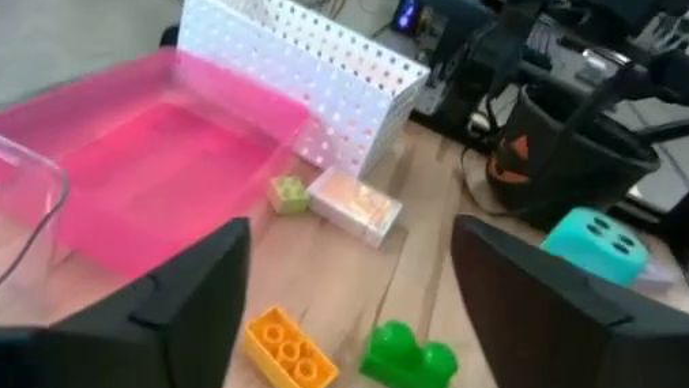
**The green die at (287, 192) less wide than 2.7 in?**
yes

